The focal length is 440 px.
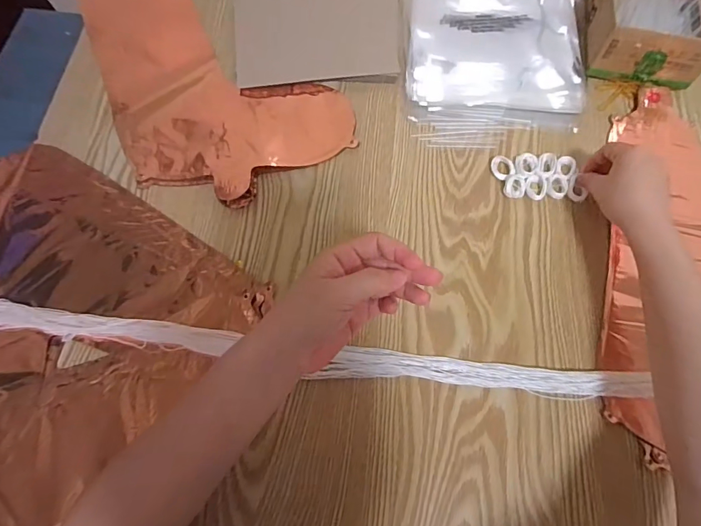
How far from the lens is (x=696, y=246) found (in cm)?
43.2

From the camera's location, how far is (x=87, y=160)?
51.0 centimetres

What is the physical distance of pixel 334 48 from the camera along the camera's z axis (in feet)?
1.812

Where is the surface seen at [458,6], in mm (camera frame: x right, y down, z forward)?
(141, -331, 554)

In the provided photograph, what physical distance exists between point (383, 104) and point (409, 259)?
288 mm

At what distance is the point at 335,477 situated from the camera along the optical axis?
37.8 cm

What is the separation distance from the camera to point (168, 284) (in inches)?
17.57

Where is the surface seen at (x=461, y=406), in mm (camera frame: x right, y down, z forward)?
(103, 132, 393)

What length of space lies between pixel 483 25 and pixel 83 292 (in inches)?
21.58

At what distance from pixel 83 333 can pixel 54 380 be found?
4.8 centimetres

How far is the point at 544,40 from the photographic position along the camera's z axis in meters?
0.520

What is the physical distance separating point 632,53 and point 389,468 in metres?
0.516

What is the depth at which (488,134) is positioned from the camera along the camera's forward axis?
0.497 m

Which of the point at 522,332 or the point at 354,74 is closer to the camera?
the point at 522,332

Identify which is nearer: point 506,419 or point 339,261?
point 339,261

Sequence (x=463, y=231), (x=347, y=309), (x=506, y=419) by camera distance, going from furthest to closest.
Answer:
(x=463, y=231) > (x=506, y=419) > (x=347, y=309)

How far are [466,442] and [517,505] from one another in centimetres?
6.4

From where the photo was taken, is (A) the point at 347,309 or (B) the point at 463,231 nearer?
(A) the point at 347,309

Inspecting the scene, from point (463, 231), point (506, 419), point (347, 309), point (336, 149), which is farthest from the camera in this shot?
point (336, 149)

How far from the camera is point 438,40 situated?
538mm

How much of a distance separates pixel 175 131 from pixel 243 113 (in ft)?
0.256

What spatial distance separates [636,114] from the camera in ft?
1.626

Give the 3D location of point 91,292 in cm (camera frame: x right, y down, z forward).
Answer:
(-24.9, 2.8, 45.0)
